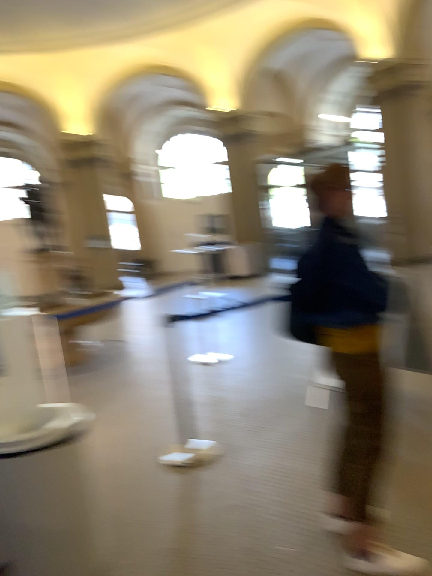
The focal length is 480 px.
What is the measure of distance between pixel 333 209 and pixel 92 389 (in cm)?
361

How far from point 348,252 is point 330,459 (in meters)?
1.03

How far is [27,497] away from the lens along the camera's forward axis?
2.01 metres

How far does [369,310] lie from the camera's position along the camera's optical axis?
6.17 feet

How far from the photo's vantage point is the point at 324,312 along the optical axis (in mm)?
1938

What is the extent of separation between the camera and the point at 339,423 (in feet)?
6.99

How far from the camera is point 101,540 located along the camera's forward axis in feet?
7.78

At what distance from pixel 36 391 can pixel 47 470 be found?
0.61 m

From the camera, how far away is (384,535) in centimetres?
223

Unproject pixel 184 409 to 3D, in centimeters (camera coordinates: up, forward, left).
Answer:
(-103, 404, 27)

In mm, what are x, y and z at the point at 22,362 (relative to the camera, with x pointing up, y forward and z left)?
(-399, 2531, 1022)

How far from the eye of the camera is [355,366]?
6.22 ft

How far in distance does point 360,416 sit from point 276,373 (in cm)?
281

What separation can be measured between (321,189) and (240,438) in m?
2.05

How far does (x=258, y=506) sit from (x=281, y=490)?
174 mm

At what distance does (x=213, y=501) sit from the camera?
260cm

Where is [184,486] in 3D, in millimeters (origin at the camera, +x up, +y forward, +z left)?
(-1165, 2809, 189)

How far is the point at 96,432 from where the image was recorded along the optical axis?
3738 mm
